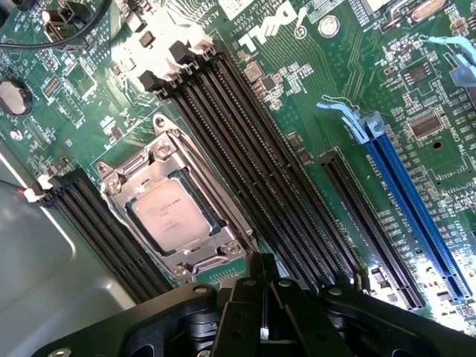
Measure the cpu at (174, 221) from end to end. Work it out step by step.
Physical span ≈ 3.9 cm
Edges: (152, 190), (190, 242)
Span in the image = √((190 − 152)² + (242 − 190)²) = 64 px
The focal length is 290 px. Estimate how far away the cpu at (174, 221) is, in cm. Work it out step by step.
Depth = focal length × physical span / span in the image = 290 × 3.9 / 64 = 17.7 cm
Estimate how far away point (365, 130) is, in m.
0.118
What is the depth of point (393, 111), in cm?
12.3
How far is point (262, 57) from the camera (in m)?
0.131
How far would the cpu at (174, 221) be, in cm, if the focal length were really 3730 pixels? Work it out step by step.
Depth = focal length × physical span / span in the image = 3730 × 3.9 / 64 = 227.3 cm
